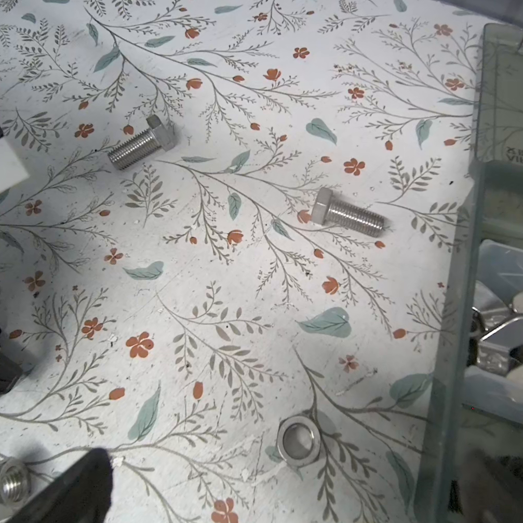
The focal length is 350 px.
Prompt: If this photo is mirrored horizontally, which side of the silver screw at 330,210 will the silver nut at 1,489 be on, left or right?
Response: right

Prompt: Rotate the picture so its right edge becomes the top. Is the silver nut at 1,489 now above or below the silver screw at 330,210?
Response: below

